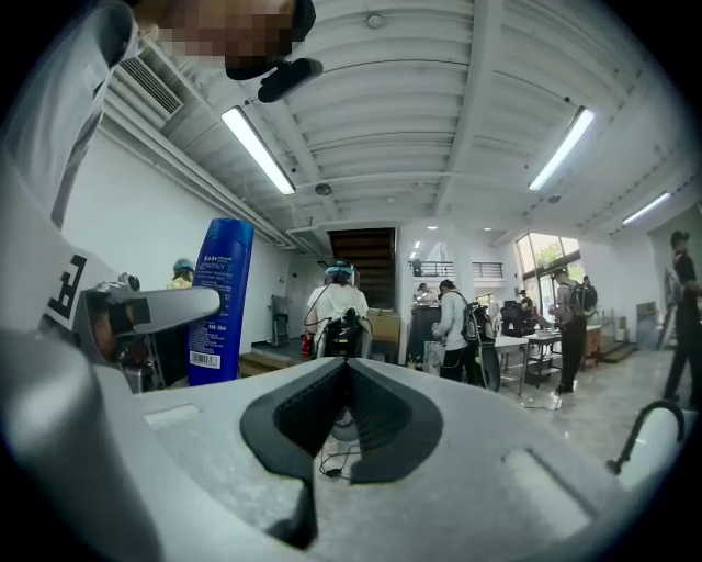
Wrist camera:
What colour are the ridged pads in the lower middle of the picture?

black

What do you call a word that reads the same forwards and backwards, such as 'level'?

It is called a palindrome.

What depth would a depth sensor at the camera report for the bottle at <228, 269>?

0.14 metres

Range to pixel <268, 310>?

3.46 metres

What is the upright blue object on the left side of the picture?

It is a blue plastic bottle with a printed label.

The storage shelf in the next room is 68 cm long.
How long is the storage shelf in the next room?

68 cm

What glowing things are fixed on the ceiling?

long tube-style lights

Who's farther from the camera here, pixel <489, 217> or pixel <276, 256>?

pixel <276, 256>

